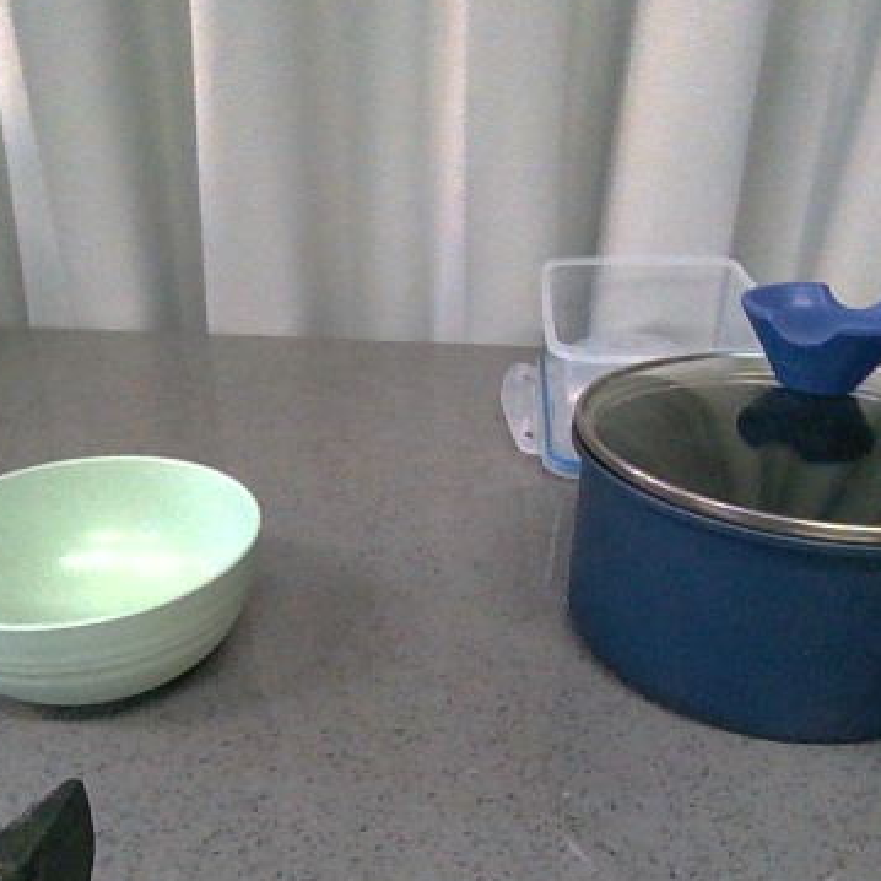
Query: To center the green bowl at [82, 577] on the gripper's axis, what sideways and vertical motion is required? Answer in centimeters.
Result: Go 14.5 cm left and 13.9 cm down.
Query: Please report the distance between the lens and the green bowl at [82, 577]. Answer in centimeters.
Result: I'd say 42.4 cm.
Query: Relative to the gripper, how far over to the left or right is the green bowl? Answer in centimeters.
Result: Probably 14.5 cm left.
